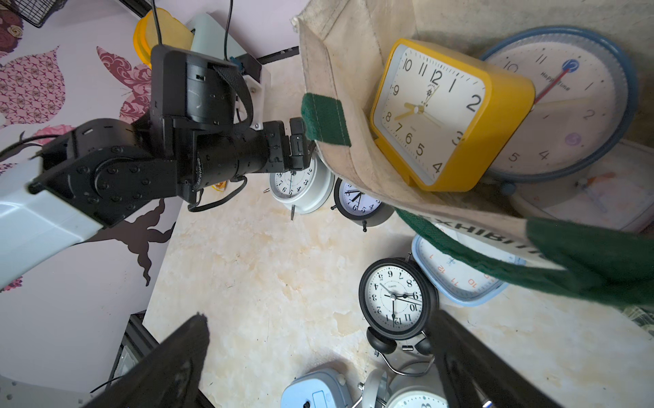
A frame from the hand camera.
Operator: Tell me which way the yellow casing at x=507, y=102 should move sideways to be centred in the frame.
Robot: Left.
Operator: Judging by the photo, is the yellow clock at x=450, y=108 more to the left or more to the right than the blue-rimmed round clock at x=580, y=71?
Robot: Left.
